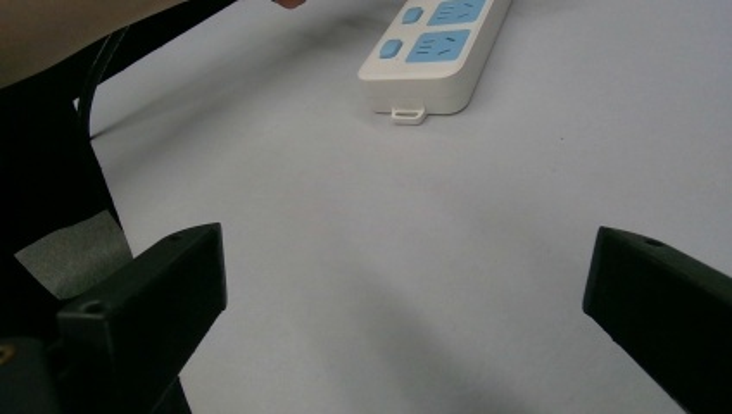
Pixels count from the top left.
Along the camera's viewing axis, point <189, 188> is 11 inches out.
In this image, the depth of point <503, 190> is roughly 7 inches.
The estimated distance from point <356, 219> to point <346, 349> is 3 inches.
